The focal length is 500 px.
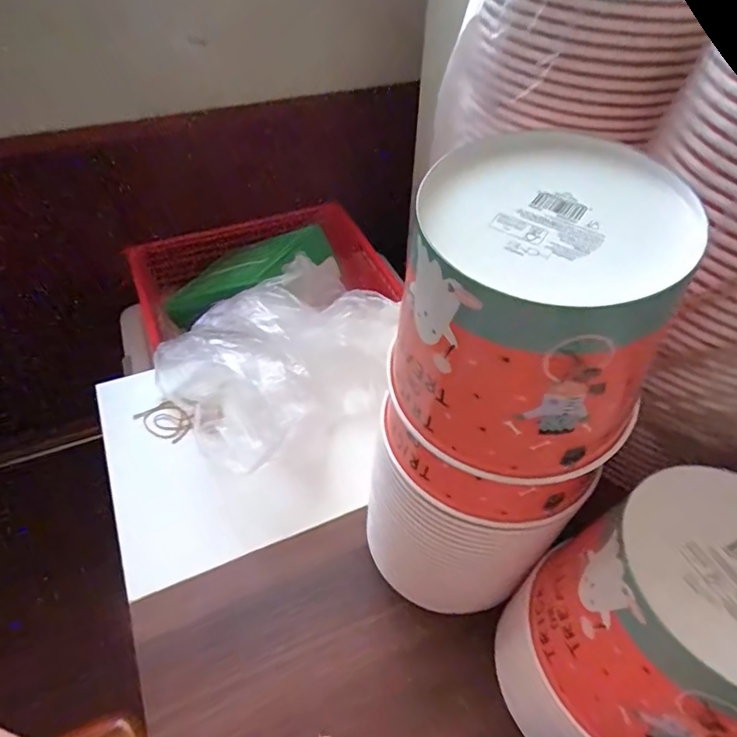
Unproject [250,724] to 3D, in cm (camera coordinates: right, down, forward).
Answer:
(-9.4, 28.4, 40.4)

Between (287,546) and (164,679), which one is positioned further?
(287,546)

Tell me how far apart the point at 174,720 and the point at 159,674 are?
0.125 ft

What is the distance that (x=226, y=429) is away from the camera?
0.528m

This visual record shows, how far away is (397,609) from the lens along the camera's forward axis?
0.460m

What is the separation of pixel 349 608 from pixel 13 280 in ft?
1.588

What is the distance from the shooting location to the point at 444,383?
0.880 feet

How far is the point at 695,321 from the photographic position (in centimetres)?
29.8

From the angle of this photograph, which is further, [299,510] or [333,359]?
[333,359]

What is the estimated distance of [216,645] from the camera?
0.444 m

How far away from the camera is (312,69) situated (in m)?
1.083

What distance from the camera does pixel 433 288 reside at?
24.1 cm

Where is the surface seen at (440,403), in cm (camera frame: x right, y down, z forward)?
(4.0, 2.0, 28.3)

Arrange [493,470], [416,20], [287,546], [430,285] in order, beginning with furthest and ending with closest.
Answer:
[416,20] > [287,546] > [493,470] > [430,285]

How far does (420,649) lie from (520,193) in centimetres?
38.4

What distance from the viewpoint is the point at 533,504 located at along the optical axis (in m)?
0.318

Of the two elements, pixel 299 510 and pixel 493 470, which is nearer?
pixel 493 470

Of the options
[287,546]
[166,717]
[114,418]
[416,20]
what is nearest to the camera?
[166,717]

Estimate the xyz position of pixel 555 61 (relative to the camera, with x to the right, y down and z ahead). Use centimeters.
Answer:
(11.7, -19.3, 31.7)

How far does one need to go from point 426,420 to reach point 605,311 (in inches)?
5.08

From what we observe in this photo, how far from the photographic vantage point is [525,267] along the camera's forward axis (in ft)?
0.752

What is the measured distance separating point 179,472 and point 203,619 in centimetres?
15.7

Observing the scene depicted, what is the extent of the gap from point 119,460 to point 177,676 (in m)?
0.238
